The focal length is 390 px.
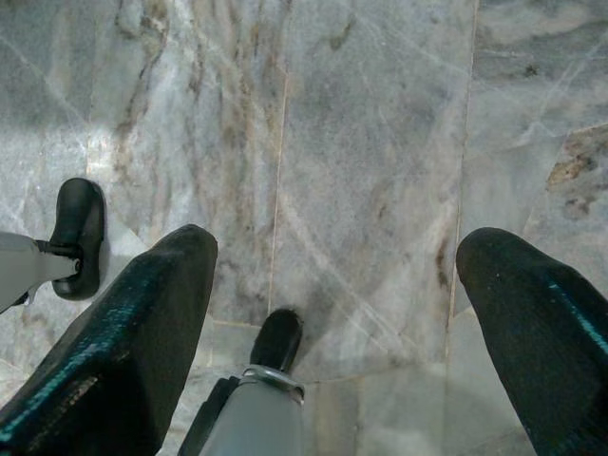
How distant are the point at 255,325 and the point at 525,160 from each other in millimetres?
542

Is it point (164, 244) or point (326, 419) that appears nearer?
point (164, 244)

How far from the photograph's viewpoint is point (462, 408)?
0.635 meters

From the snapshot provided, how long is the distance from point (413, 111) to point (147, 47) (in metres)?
0.458

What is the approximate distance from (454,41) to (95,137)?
0.624 m

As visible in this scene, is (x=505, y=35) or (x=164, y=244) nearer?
(x=164, y=244)

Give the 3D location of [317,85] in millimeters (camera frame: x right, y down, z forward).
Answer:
(27, -237, 666)

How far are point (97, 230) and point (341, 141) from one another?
17.15 inches

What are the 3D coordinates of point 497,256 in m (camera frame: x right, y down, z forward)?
(0.043, 0.007, 0.084)

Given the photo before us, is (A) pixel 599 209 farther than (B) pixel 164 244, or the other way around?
(A) pixel 599 209

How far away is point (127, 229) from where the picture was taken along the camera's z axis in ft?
2.139

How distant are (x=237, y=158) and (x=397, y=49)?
0.335 meters

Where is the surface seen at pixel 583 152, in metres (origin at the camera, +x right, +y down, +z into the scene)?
(0.474, -0.119, 0.644)

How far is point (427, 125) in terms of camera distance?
651 millimetres

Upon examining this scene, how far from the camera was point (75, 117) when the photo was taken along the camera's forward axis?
63.5cm

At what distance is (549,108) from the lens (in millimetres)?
660

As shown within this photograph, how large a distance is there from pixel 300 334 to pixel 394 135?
1.215 ft

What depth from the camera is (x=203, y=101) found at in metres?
0.654

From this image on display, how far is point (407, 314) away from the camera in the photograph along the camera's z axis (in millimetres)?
649

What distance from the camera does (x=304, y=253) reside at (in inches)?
26.03

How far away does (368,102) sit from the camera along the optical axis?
67.1 cm
